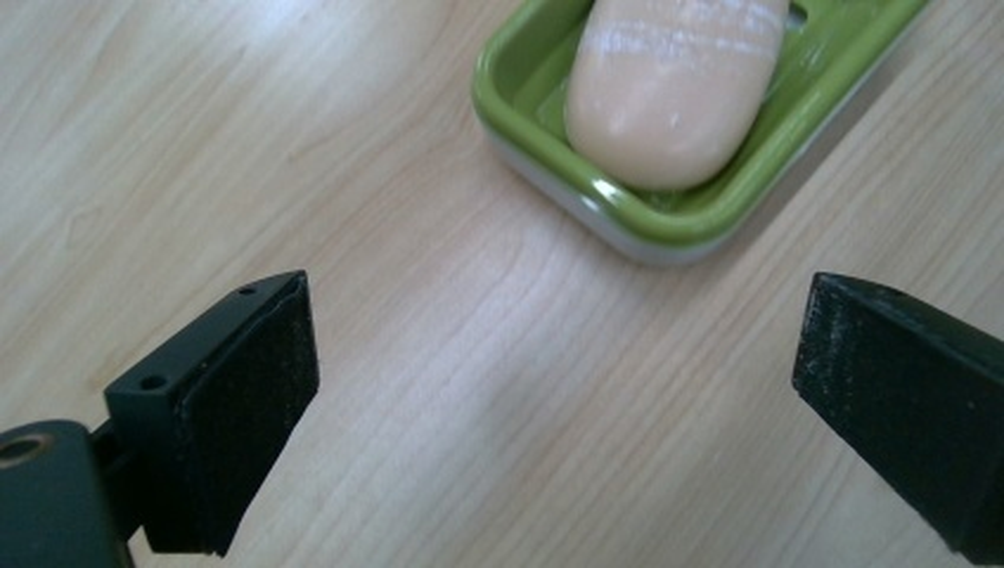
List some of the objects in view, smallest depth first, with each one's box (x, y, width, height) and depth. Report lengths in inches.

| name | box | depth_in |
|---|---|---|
| beige soap bar | [566, 0, 223, 192] | 5.7 |
| green soap dish | [471, 0, 457, 265] | 6.4 |

